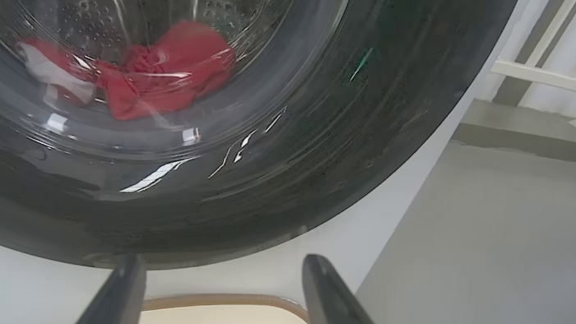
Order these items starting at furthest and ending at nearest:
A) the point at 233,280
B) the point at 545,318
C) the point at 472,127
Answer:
the point at 472,127, the point at 545,318, the point at 233,280

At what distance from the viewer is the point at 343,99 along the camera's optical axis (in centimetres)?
31.8

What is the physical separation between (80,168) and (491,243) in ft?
3.010

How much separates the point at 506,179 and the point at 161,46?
44.92 inches

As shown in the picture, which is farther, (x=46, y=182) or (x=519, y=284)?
(x=519, y=284)

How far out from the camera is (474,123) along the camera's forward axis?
1347mm

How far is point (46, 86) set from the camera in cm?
33.6

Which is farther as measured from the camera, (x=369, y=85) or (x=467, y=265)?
(x=467, y=265)

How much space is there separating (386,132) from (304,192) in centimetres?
7.7

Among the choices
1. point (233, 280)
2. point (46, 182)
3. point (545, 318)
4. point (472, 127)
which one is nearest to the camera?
point (46, 182)

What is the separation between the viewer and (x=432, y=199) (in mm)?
1046

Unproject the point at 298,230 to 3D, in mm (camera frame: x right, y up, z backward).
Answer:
(8, -61, -352)

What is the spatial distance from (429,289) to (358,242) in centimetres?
39.7

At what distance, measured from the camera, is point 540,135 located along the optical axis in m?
1.440

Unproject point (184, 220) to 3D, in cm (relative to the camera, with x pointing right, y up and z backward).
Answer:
(-8.7, -5.0, -32.7)

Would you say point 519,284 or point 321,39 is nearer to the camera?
point 321,39

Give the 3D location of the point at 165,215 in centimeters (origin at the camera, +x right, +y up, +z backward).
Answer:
(-10.2, -4.5, -32.2)

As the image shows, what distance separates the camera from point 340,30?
317 mm

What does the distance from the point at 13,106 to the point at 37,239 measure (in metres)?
0.112

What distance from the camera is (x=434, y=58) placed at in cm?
29.4

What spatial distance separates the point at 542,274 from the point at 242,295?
745 mm

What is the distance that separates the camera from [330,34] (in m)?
0.325

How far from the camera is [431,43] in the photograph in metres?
0.289
